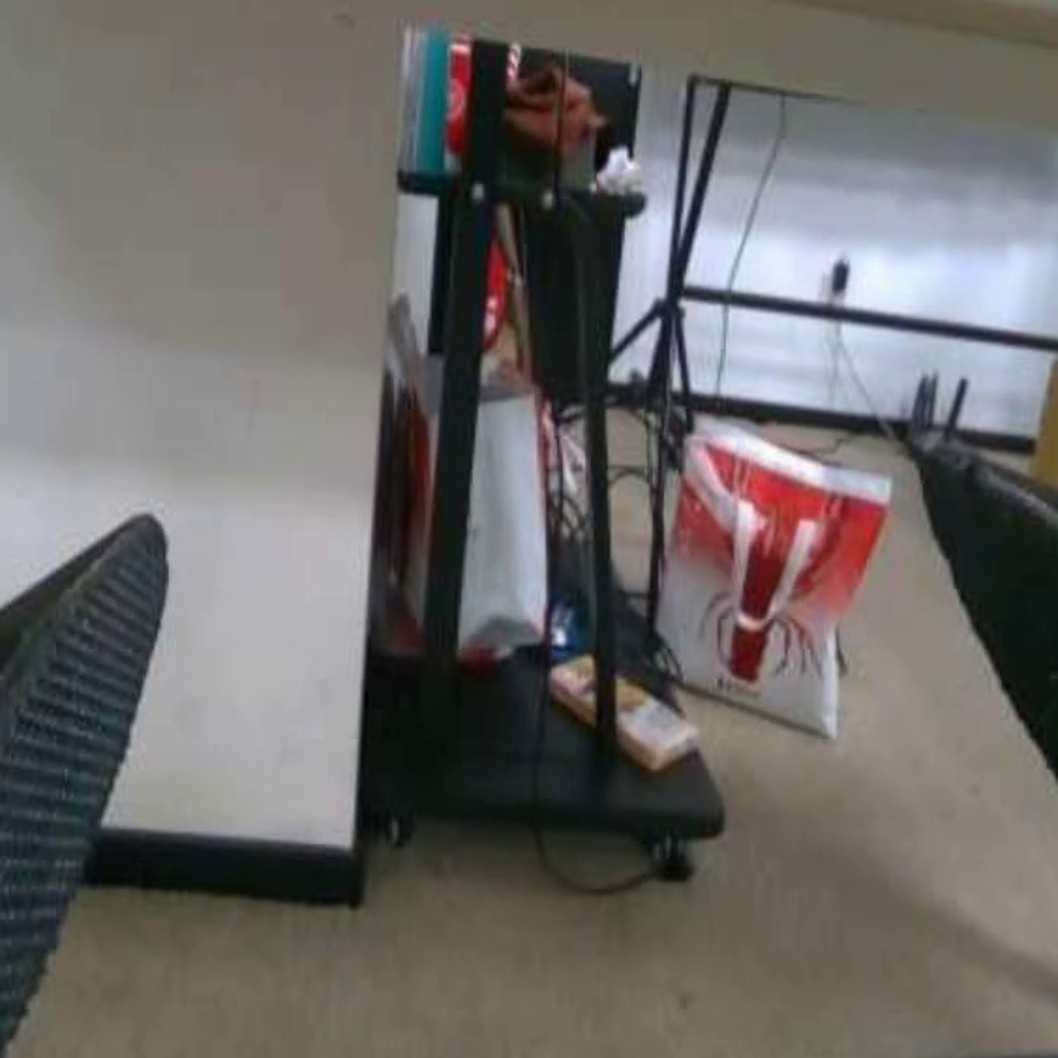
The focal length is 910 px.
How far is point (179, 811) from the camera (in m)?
0.914
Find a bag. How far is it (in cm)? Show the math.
Position in the image: (777, 529)
Edges: (668, 557), (853, 599)
Apparent size = sqrt((853 - 668)^2 + (599 - 557)^2) = 190 px
True size: about 26.7 cm
Depth = focal length * true size / apparent size = 910 * 26.7 / 190 = 127.9 cm
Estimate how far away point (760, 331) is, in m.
2.914
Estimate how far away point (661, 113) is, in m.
2.703
